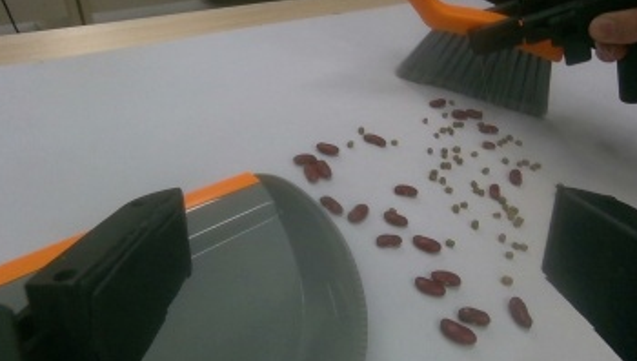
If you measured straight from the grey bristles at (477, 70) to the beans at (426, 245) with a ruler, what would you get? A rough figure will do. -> about 258 mm
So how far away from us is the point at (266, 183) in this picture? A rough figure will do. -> about 235 mm
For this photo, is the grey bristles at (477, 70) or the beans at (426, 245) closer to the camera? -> the beans
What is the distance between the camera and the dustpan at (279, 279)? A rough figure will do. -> about 197 mm
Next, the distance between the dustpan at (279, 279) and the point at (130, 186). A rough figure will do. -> about 106 mm
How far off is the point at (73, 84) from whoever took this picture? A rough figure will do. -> about 293 mm
